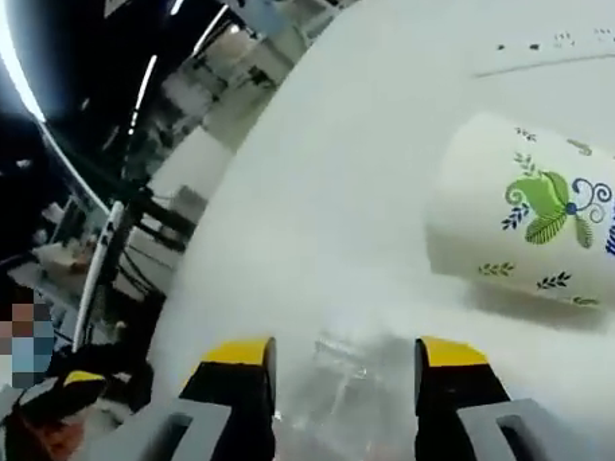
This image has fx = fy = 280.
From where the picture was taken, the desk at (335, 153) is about 27.5 centimetres away.
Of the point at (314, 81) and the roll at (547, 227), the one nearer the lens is the roll at (547, 227).
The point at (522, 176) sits 6.9 centimetres from the camera.
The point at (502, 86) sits 15.6 centimetres from the camera.
